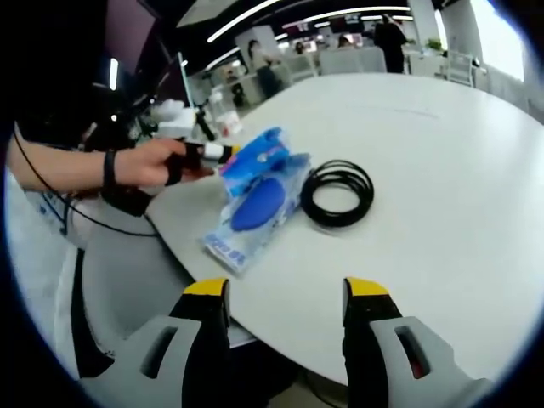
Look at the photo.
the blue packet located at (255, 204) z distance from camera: 284 millimetres.
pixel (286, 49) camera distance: 2629 millimetres.
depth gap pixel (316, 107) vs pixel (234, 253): 301 millimetres.
